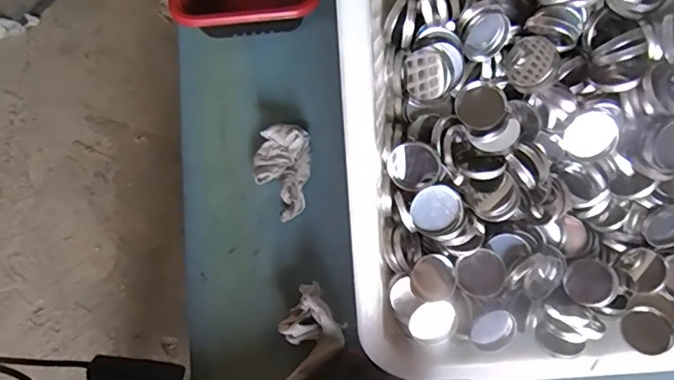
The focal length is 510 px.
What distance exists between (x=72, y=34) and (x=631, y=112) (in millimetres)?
1482

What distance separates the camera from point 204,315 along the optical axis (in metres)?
0.439

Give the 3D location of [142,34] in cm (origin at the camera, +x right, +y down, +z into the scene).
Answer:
(-53.6, -43.0, 141.6)

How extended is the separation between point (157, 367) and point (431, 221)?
9.65 inches

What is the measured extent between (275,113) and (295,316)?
0.211 meters

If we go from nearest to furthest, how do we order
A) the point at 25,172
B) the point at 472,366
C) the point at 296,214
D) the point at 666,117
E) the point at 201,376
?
the point at 666,117 < the point at 472,366 < the point at 201,376 < the point at 296,214 < the point at 25,172

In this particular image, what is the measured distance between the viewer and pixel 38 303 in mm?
1125

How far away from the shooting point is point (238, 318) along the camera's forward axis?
438 millimetres

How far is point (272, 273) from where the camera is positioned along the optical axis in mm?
460

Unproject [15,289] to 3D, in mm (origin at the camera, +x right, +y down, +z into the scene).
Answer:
(-726, 226, 1161)

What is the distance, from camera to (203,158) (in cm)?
50.5

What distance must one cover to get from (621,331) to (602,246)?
63mm

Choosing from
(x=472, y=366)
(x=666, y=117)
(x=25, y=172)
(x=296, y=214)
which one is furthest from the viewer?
(x=25, y=172)

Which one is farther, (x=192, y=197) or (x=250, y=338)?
(x=192, y=197)

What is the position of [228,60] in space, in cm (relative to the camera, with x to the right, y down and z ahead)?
(-11.4, -13.6, 54.1)

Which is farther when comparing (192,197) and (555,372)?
(192,197)

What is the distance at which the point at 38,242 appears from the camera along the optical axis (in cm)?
120.4

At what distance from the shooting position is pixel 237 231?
477mm

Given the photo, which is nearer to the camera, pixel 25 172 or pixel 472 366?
pixel 472 366

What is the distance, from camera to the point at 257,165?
0.490m

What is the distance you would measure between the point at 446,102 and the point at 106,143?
112.5 cm

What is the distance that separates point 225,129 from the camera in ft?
1.682

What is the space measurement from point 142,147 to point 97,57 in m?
0.317
